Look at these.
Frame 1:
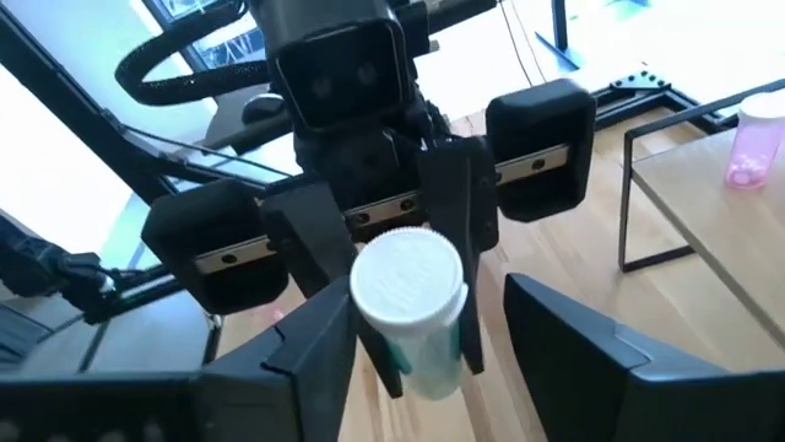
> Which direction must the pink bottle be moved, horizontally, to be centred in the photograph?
Left
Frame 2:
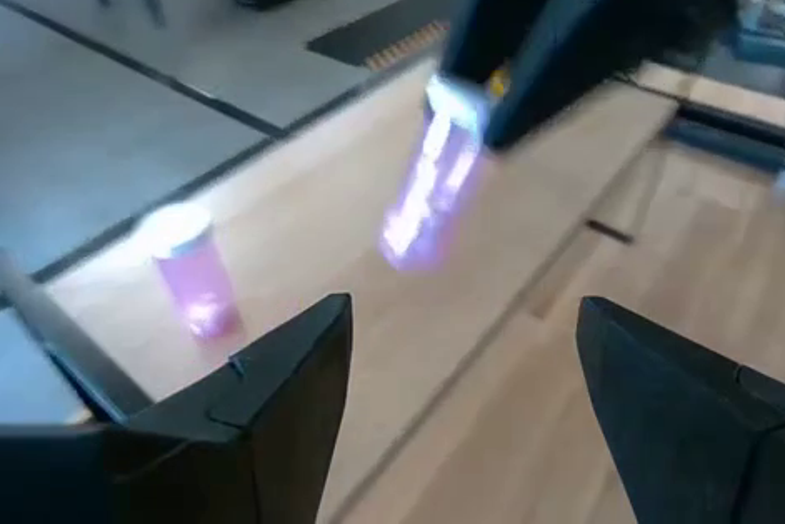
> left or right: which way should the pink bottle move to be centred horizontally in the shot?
Right
